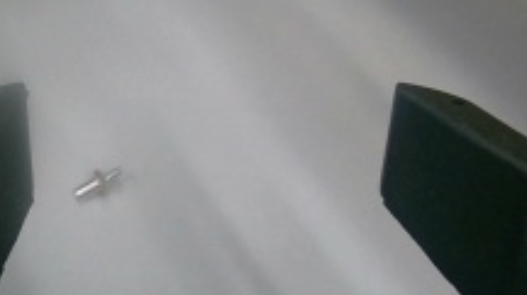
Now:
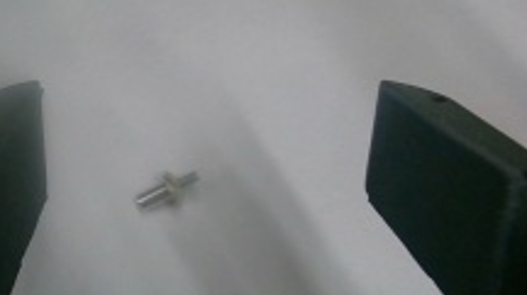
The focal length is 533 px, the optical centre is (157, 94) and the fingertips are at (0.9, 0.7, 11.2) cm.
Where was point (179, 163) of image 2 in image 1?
[108, 161]
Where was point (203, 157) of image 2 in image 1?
[129, 156]
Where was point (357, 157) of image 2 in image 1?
[264, 155]
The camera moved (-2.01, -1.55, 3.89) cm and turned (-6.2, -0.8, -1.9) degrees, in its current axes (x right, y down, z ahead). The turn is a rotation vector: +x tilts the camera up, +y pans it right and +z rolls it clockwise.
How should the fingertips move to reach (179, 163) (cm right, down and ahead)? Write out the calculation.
Same point in image 1: (108, 161)
Lens distortion: small
Corrected for the turn = (108, 161) rotated by (6.2, 0.8, 1.9) degrees = (115, 101)
Disparity in x = 115 - 179 = -64 px
Pixels from centre = 115 - 157 = -42 px
Depth = (focal length * move right - pixels from centre * move ahead) / disparity = (533 * (-2.01) - (-42) * 3.89) / (-64) = (-1071.33 - (-163.38)) / (-64) = -907.95 / (-64) = 14.2 cm
Right of the camera = (x - centre x) * depth / focal length = (179 - 157) * 14.2 / 533 = 0.6 cm
Down from the camera = (y - centre y) * depth / focal length = (163 - 94) * 14.2 / 533 = 1.8 cm
From the fingertips = (right, down, depth) - fingertips = (0.6, 1.8, 14.2) - (0.9, 0.7, 11.2) = (-0.3, 1.1, 3.0) cm
Would closing now pinch that exact spot? no
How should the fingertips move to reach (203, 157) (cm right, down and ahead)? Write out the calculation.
Same point in image 1: (129, 156)
Lens distortion: small
Corrected for the turn = (129, 156) rotated by (6.2, 0.8, 1.9) degrees = (136, 97)
Disparity in x = 136 - 203 = -67 px
Pixels from centre = 136 - 157 = -21 px
Depth = (focal length * move right - pixels from centre * move ahead) / disparity = (533 * (-2.01) - (-21) * 3.89) / (-67) = (-1071.33 - (-81.69)) / (-67) = -989.64 / (-67) = 14.8 cm
Right of the camera = (x - centre x) * depth / focal length = (203 - 157) * 14.8 / 533 = 1.3 cm
Down from the camera = (y - centre y) * depth / focal length = (157 - 94) * 14.8 / 533 = 1.7 cm
From the fingertips = (right, down, depth) - fingertips = (1.3, 1.7, 14.8) - (0.9, 0.7, 11.2) = (0.4, 1.0, 3.6) cm
Would closing now pinch that exact spot? no
